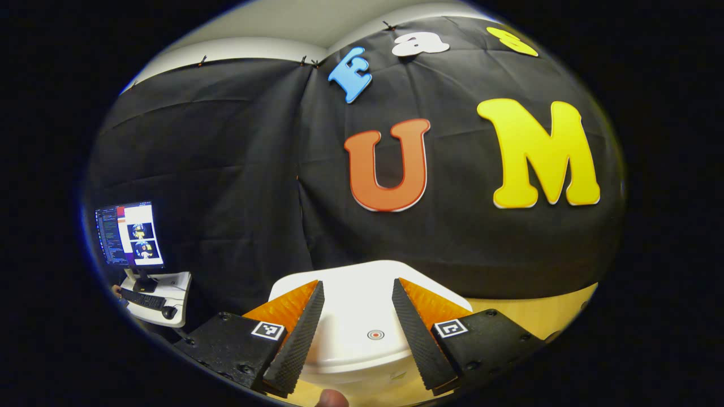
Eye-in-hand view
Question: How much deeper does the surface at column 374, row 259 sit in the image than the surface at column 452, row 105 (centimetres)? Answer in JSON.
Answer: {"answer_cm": 24.3}

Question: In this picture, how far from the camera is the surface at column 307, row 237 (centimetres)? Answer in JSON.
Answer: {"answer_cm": 79.1}

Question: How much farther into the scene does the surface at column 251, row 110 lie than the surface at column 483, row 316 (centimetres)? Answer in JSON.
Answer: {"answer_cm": 55.2}

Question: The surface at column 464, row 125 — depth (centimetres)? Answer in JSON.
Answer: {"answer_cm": 36.4}

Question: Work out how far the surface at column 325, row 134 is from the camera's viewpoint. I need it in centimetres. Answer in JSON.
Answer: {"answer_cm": 68.5}

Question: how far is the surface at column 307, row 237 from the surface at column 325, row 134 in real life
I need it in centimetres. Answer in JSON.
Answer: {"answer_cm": 51.6}

